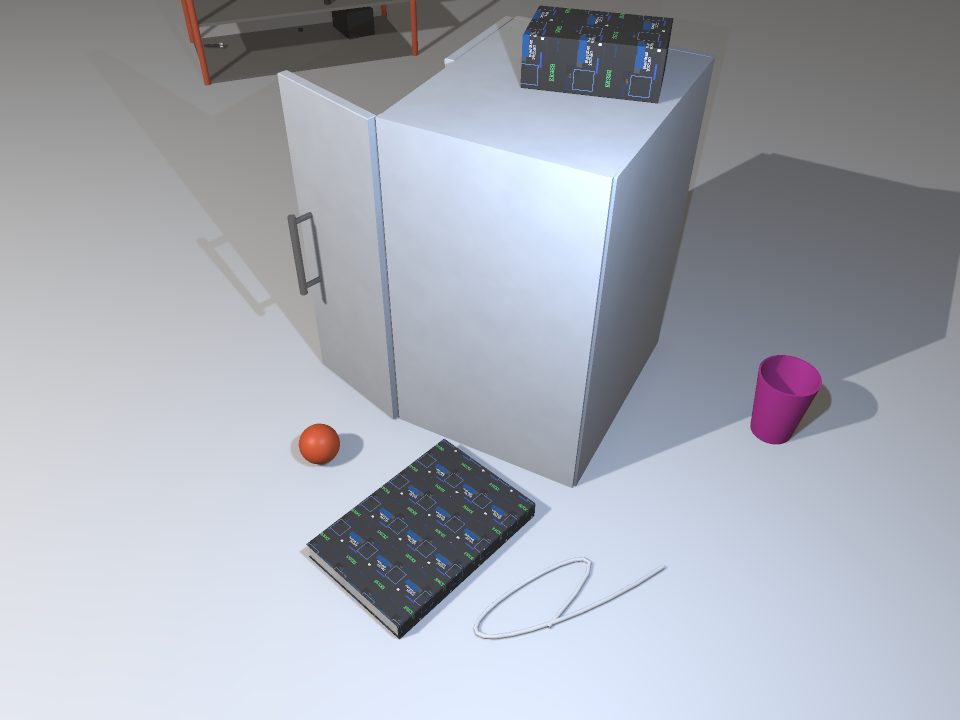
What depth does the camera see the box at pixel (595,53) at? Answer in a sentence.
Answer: The depth is 93.1 cm.
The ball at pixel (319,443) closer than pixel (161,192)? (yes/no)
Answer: Yes.
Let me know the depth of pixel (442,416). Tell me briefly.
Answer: Somewhere near 118.5 cm.
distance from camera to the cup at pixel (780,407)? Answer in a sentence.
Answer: The depth is 114.7 cm.
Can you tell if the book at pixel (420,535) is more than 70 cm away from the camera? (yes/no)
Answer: Yes.
